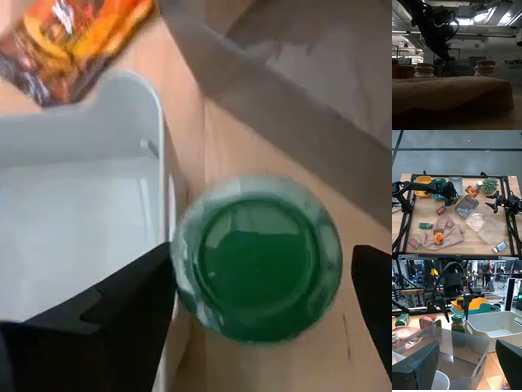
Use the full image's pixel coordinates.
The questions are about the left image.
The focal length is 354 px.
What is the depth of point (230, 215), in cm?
9.4
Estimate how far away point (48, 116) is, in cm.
16.8
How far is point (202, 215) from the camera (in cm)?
9.5
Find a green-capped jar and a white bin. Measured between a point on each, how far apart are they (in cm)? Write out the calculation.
Green-capped jar: pixel (256, 258), depth ≈ 9.1 cm
White bin: pixel (14, 234), depth ≈ 21.2 cm
Difference in the image plane ≈ 13.5 cm
Depth difference = 21.2 − 9.1 = 12.1 cm
Straight-line distance = √(difference in the image plane² + depth difference²) = √(13.5² + 12.1²) = 18.1 cm
